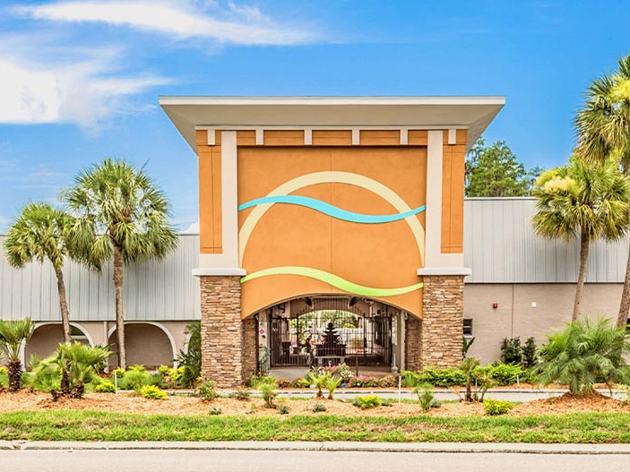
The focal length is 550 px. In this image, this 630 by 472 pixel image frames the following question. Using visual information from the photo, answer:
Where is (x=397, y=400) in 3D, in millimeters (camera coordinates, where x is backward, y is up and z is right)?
(-12234, -3651, 1827)

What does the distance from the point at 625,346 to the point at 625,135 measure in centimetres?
774

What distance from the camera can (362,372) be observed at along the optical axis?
747 inches

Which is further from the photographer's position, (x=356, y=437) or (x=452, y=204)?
(x=452, y=204)

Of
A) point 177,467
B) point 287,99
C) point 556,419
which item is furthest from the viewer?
point 287,99

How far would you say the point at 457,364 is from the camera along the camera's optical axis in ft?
52.2

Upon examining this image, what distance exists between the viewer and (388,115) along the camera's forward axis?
50.5 feet

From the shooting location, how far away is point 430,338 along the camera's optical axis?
1593 centimetres

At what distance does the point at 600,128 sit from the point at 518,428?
35.3 ft

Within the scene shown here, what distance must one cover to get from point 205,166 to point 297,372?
787cm

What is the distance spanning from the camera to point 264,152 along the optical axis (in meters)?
16.2

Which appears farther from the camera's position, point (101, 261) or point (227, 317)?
point (101, 261)

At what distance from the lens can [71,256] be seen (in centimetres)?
1958

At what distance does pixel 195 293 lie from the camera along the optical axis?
69.5 ft

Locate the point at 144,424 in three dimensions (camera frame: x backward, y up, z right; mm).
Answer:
(-9375, -3174, -2857)

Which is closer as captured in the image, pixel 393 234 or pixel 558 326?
pixel 393 234

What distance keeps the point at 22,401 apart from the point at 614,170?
18.6 m

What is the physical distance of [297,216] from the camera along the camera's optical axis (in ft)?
53.1

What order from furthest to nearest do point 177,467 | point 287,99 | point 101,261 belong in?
1. point 101,261
2. point 287,99
3. point 177,467

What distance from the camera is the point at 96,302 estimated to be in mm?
20965

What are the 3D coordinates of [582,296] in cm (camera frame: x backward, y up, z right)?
(-1976, -216, 963)

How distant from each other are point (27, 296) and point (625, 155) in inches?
861

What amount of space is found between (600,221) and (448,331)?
6.80 metres
